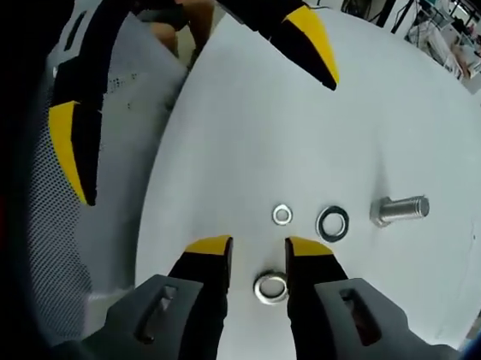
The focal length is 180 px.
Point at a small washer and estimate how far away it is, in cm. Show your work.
Pixel: (282, 214)
Endpoints: (282, 203), (282, 225)
Apparent size = 225 - 203 = 22 px
Real size ≈ 2.0 cm
Depth = focal length * real size / apparent size = 180 * 2.0 / 22 = 16.4 cm
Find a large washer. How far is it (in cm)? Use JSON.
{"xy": [333, 223], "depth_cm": 15.2}
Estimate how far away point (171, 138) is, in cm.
18.3
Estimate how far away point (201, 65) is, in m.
0.216
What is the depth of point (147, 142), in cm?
17.8
